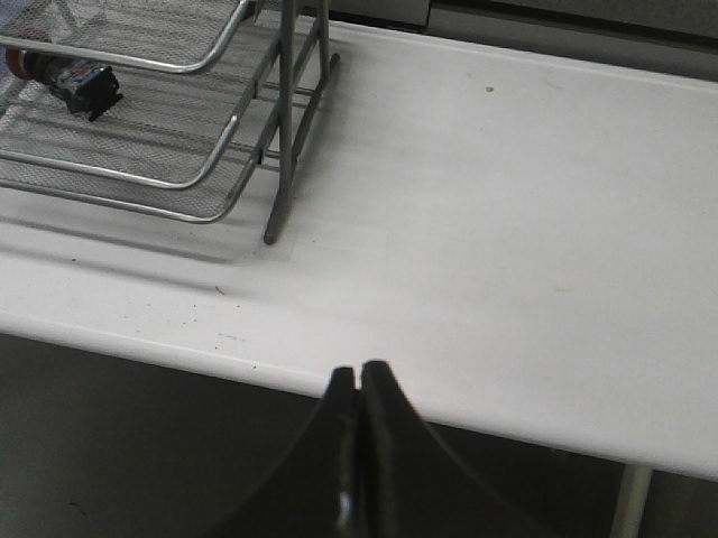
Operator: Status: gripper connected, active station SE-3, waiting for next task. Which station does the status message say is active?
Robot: SE-3
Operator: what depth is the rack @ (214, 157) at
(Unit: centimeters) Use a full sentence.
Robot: The z-distance from the camera to the rack @ (214, 157) is 35 cm.
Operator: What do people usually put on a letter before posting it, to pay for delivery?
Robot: A postage stamp
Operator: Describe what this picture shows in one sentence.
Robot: A dark gripper points toward a mostly bare white tabletop, with a metal mesh rack holding a small dark and red object at the upper left.
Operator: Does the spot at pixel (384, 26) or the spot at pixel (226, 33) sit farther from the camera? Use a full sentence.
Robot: For the spot at pixel (384, 26) versus the spot at pixel (226, 33), the deeper object is the spot at pixel (384, 26).
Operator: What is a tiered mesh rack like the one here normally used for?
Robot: Holding and organising papers or small items
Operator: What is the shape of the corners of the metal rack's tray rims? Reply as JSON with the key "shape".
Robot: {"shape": "rounded"}
